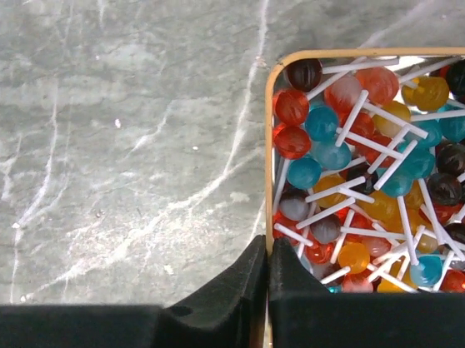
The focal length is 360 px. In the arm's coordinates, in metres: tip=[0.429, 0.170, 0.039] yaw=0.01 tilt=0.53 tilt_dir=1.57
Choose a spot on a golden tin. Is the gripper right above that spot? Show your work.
Golden tin: pixel (442, 54)
Spot straight below the gripper: (272, 231)
Offset right in the image: about 0.068 m
Offset up in the image: about 0.072 m
Image right, in the arm's axes = (cos(yaw), sin(yaw)) = (cos(0.01), sin(0.01)) = (1.000, 0.010)
Image up, in the arm's axes = (-sin(yaw), cos(yaw)) = (-0.010, 1.000)
Move = offset right * image right + offset up * image up = 0.068 * (1.000, 0.010) + 0.072 * (-0.010, 1.000) = (0.067, 0.073) m
New position = tip + move = (0.429, 0.170) + (0.067, 0.073) = (0.496, 0.243) m
Length of the move = sqrt(0.067^2 + 0.073^2) = 0.099 m
Lined up (within 0.02 m)? 0.099 >= 0.02, so no
